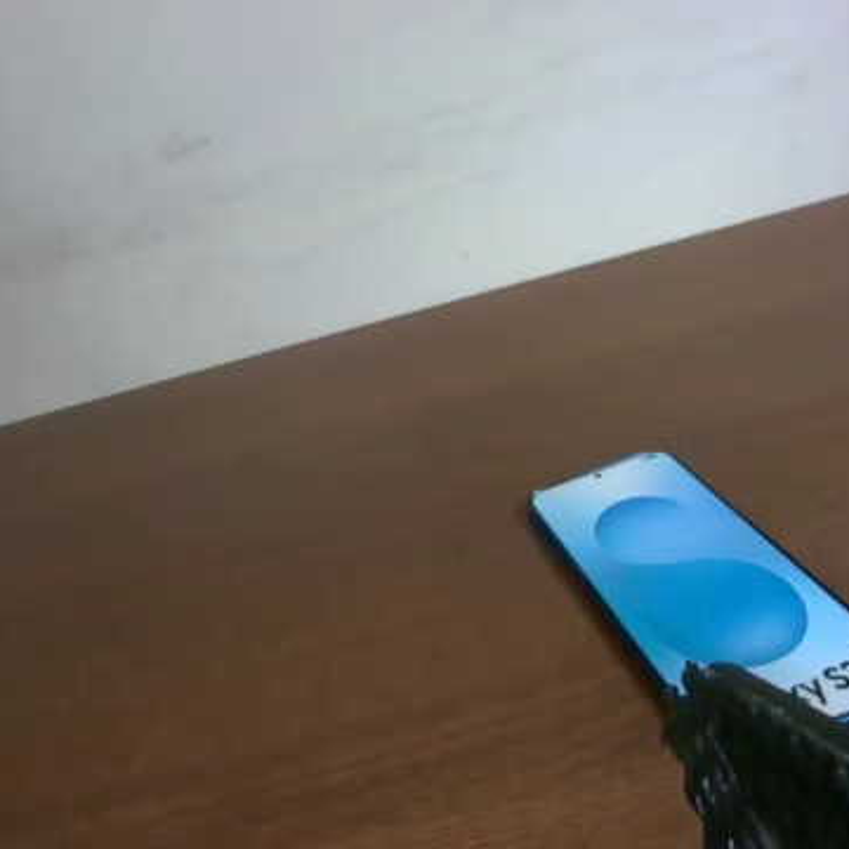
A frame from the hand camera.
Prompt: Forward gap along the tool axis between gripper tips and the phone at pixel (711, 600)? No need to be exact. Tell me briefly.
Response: Around 0.16m to go.

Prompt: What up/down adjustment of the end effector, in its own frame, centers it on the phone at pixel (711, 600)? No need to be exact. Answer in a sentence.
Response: Go 0.12m down.

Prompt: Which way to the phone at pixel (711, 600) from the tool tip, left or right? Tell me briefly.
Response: Right!

